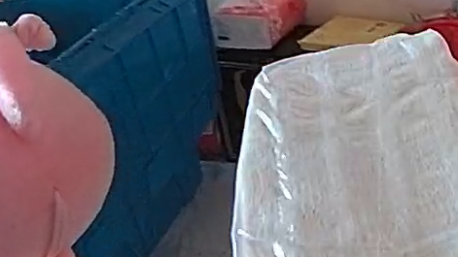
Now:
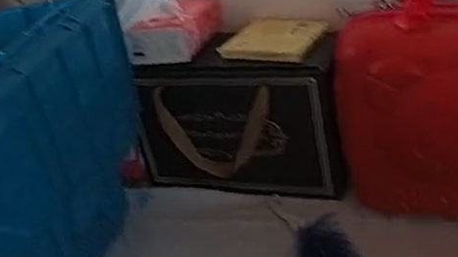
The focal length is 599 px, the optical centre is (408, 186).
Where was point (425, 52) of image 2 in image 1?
out of view
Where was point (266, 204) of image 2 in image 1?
hidden
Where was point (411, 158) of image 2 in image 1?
out of view
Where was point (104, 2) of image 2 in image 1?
out of view
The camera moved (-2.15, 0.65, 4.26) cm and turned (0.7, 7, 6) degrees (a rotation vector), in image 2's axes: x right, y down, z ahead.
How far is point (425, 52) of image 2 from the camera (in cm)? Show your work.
Same point in image 1: out of view, so can't triangulate
Depth by eye ≈ 57.1 cm
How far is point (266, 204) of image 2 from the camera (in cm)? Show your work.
Same point in image 1: hidden, so can't triangulate
Depth by eye ≈ 74.3 cm
